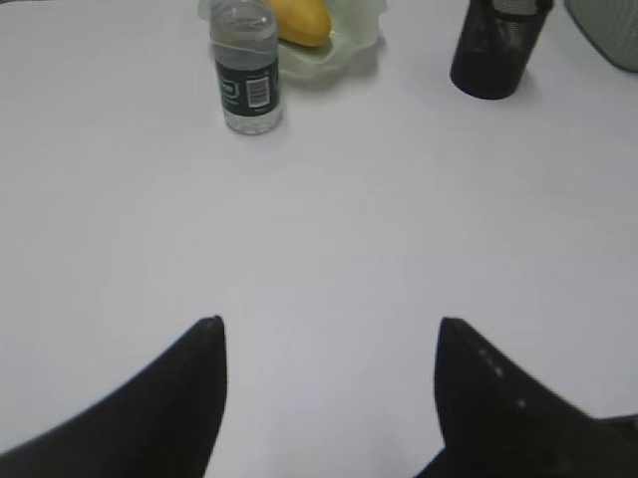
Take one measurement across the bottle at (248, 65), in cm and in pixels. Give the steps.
Actual span ≈ 5.2 cm
Edges: (217, 67), (277, 65)
Span in the image = √((277 − 217)² + (67 − 65)²) = 60 px
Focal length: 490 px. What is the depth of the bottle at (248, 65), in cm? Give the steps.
Depth = focal length × actual span / span in the image = 490 × 5.2 / 60 = 42.5 cm
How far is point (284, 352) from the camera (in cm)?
35.4
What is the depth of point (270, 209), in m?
0.435
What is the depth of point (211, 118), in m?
0.503
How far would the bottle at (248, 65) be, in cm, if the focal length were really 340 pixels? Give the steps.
Depth = focal length × actual span / span in the image = 340 × 5.2 / 60 = 29.5 cm
